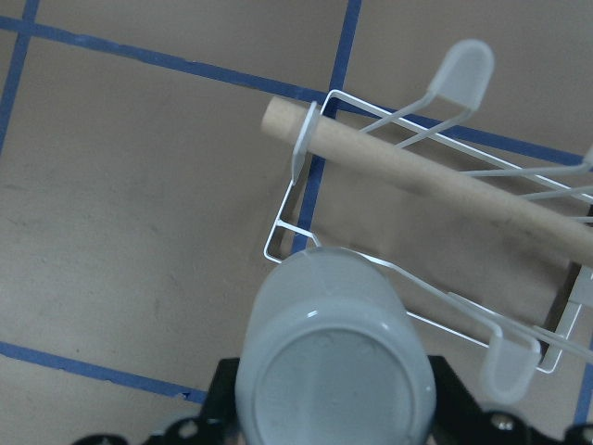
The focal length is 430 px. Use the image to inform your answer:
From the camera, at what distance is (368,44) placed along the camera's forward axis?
324mm

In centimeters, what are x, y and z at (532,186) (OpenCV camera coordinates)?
(17.6, -2.7, 32.3)

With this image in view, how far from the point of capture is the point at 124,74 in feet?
1.058

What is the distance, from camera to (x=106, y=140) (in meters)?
0.322

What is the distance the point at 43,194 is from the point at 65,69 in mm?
95

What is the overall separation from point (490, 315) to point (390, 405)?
22.3cm

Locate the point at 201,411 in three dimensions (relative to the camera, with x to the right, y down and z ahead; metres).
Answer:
(-0.027, 0.052, 0.119)

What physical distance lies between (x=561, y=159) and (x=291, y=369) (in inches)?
11.48

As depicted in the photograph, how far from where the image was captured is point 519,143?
1.063 ft

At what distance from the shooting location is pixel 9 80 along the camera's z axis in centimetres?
32.2

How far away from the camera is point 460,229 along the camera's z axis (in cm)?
32.4

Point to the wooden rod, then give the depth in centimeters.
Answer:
(435, 171), 15.1 centimeters

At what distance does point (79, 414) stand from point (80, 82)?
0.249m

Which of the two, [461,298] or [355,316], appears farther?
[461,298]

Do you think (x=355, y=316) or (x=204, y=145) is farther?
(x=204, y=145)

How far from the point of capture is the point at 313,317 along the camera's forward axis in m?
0.132

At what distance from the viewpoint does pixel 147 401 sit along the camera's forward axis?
32.3cm
